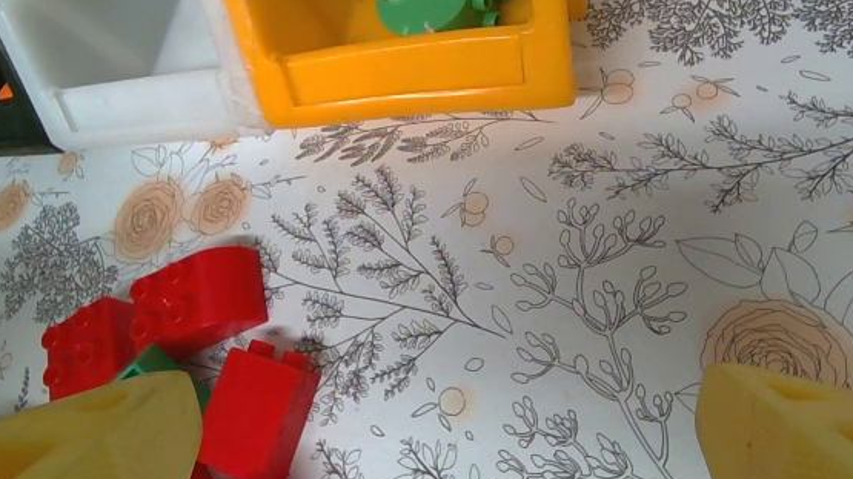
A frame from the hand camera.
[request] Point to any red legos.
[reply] (199,300)
